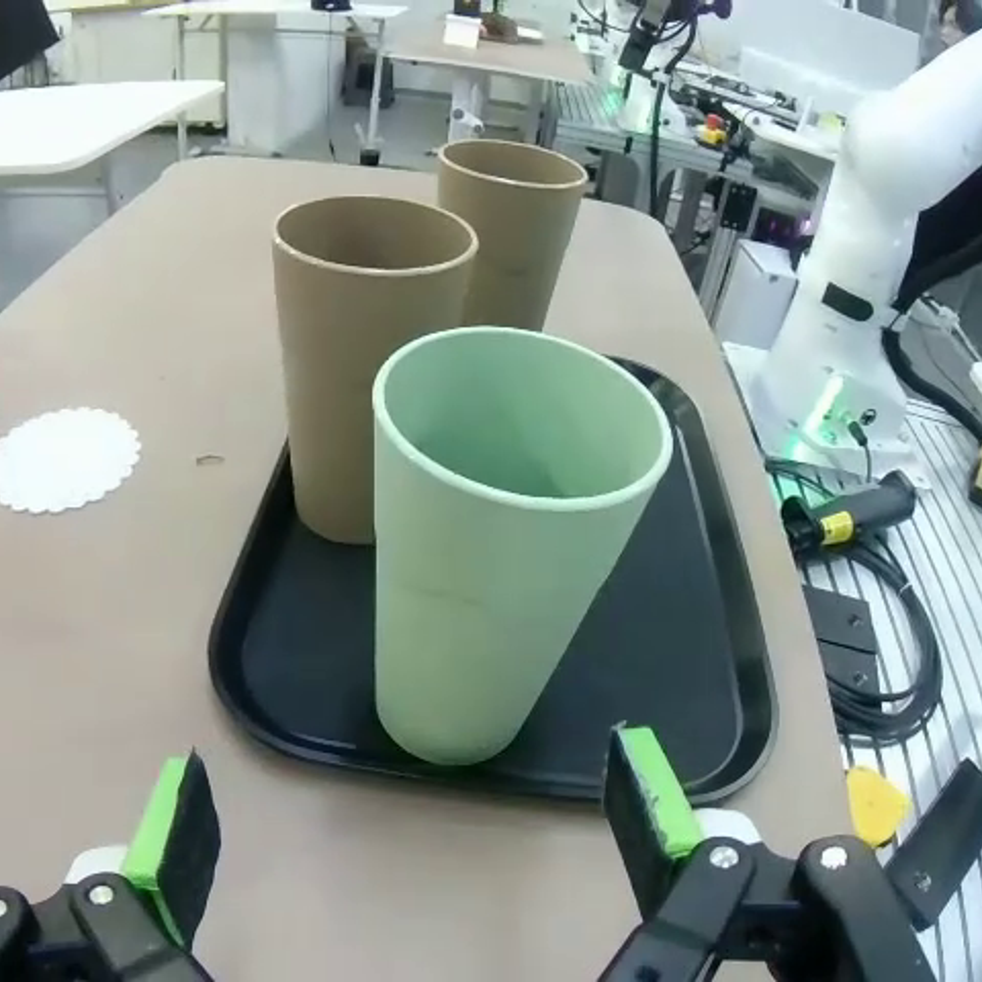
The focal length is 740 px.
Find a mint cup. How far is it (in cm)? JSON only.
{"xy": [512, 541], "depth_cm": 18.6}
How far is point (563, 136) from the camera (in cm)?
188.8
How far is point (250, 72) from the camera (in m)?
3.374
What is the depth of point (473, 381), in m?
0.247
